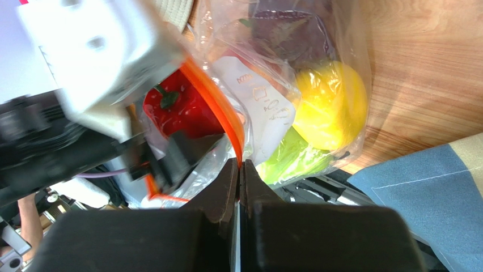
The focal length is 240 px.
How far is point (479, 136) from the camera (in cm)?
15.8
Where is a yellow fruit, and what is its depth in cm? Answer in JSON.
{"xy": [331, 114], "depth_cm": 18.0}
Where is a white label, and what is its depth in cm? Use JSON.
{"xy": [270, 110], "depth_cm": 15.1}
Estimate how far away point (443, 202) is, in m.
0.17
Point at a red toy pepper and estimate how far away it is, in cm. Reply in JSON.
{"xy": [177, 109], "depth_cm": 21.7}
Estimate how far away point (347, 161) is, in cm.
26.3
